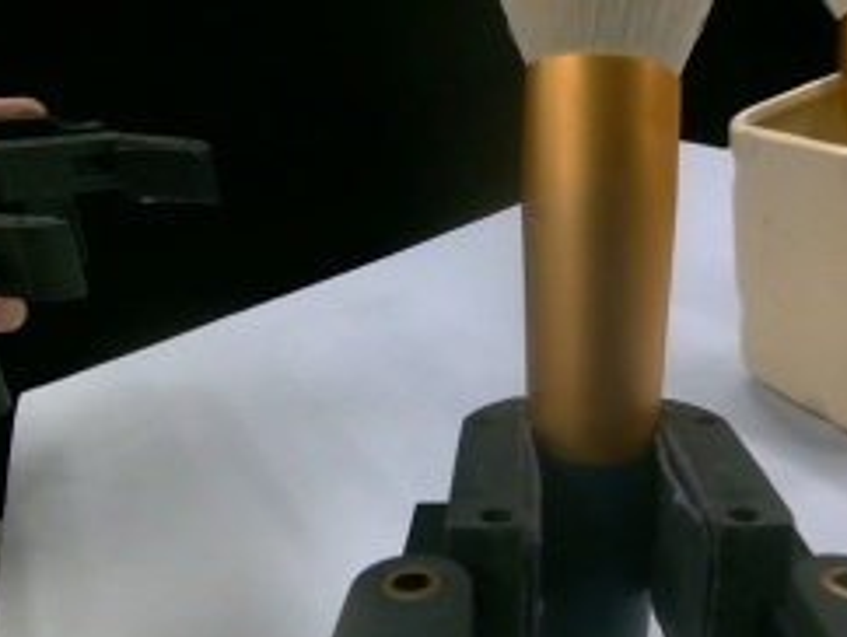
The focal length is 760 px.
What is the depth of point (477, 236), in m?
0.521
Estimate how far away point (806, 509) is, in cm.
25.9
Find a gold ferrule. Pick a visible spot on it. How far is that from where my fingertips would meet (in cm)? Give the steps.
Where the fingertips would meet: at (583, 463), depth: about 11.2 cm
Gold ferrule: at (600, 173), depth: about 7.4 cm
Forward = object depth - fingertip depth = 7.4 - 11.2 = -3.8 cm
Right of the fingertips: about -0.1 cm
Down from the fingertips: about -3.1 cm
Straight-line distance = sqrt(forward^2 + right^2 + down^2) = sqrt((-3.8)^2 + (-0.1)^2 + (-3.1)^2) = 4.9 cm
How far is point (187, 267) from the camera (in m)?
0.771
